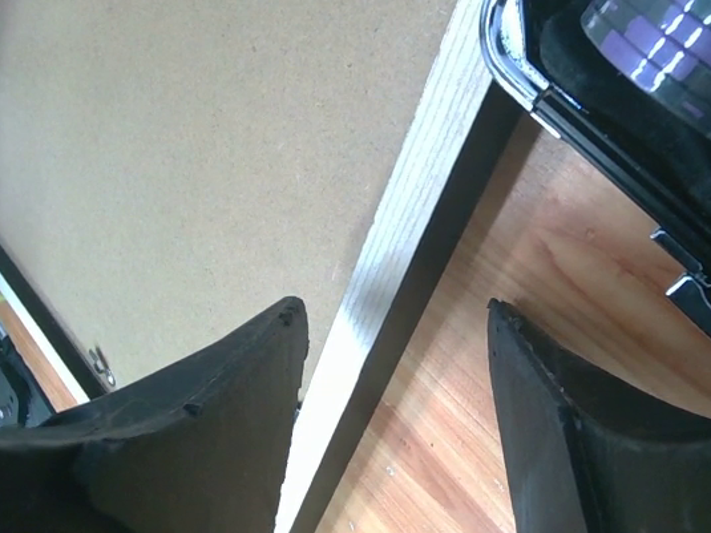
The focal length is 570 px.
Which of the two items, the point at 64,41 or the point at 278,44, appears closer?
the point at 278,44

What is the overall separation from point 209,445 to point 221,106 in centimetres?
13.6

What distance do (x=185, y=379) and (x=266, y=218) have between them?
104mm

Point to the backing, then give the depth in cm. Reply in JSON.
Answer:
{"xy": [197, 128], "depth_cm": 20.7}

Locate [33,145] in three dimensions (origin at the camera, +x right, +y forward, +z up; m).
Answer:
(-0.166, 0.314, 0.063)

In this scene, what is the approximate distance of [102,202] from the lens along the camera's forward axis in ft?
0.90

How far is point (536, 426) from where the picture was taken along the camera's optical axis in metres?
0.09

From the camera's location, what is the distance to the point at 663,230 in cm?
8.0

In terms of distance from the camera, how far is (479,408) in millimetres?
163

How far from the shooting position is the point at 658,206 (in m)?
0.08

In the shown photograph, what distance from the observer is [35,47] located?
28.0 cm

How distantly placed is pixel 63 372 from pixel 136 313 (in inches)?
3.86

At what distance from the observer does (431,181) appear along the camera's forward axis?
0.434ft

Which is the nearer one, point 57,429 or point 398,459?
point 57,429

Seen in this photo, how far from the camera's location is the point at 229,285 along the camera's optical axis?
0.22 m

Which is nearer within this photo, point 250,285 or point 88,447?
point 88,447

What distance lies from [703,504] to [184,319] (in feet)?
0.77

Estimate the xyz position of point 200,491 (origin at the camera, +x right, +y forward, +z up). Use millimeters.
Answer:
(-21, 83, -31)
